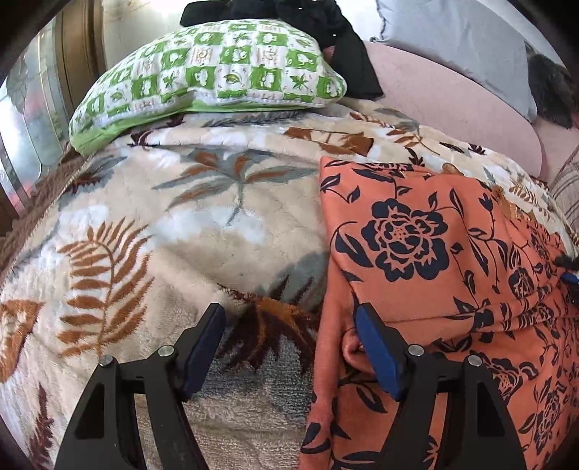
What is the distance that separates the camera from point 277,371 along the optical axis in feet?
0.350

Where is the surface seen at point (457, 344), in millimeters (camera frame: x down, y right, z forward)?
(64, 112, 106)

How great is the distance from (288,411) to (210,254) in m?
0.114

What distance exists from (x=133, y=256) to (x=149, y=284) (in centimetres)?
3.6

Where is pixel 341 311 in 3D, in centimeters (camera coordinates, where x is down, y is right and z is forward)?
(3.4, 2.9, 11.5)

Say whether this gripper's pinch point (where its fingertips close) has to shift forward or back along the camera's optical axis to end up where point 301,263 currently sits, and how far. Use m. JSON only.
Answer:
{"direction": "forward", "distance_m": 0.023}

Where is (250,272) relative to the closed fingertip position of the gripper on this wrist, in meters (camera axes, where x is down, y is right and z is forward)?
(-0.019, -0.025, 0.015)

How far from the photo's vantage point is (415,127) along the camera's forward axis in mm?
344

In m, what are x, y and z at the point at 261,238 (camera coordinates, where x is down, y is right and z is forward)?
(-0.008, -0.020, 0.165)

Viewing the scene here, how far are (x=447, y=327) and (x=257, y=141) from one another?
25.3cm

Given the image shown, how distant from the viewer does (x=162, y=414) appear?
1.69 inches

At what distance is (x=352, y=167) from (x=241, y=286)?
0.148 m

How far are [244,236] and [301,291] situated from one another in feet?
0.200

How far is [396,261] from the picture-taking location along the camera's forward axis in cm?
13.4

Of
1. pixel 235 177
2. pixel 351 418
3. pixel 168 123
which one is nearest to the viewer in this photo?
pixel 351 418

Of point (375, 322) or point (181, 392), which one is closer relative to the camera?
point (181, 392)

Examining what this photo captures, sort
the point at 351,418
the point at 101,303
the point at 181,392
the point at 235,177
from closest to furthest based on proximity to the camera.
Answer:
the point at 181,392 → the point at 351,418 → the point at 101,303 → the point at 235,177

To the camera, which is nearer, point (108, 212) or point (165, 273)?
point (165, 273)

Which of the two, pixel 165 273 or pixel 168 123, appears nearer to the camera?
pixel 165 273

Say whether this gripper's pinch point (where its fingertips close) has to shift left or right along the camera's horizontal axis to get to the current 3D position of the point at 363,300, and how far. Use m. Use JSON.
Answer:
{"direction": "right", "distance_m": 0.043}

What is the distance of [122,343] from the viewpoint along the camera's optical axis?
0.101 meters

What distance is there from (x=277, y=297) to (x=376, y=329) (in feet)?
0.220

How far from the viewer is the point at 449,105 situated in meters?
0.311

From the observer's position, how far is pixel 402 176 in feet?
0.706

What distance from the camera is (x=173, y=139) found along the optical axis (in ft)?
0.820

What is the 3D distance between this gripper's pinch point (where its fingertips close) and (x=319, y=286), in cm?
2.6

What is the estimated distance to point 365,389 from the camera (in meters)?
0.092
